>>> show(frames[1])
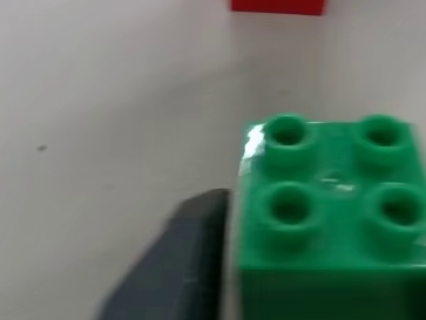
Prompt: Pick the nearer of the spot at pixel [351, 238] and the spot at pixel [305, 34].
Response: The spot at pixel [351, 238].

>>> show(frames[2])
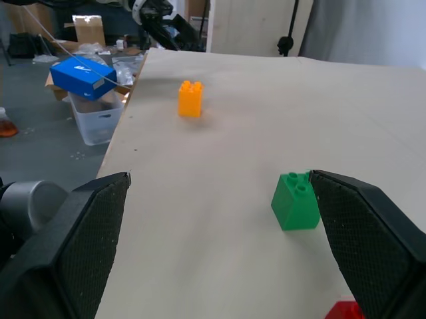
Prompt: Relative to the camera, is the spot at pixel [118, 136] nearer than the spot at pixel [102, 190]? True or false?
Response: False.

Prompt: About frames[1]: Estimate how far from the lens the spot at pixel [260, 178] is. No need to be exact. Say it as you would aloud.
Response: Three inches.

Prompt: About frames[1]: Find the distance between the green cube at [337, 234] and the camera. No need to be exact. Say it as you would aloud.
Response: Three inches.

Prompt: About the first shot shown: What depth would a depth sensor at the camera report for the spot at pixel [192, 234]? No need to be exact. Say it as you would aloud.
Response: Three inches.

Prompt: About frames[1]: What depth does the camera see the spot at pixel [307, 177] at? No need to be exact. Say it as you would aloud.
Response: Three inches.

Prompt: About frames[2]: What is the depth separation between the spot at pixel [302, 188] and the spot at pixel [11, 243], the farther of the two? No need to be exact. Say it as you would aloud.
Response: Five inches.

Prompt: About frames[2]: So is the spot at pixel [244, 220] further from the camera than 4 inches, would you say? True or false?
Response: True.

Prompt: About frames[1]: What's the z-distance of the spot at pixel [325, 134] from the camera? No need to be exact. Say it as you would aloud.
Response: Three inches.

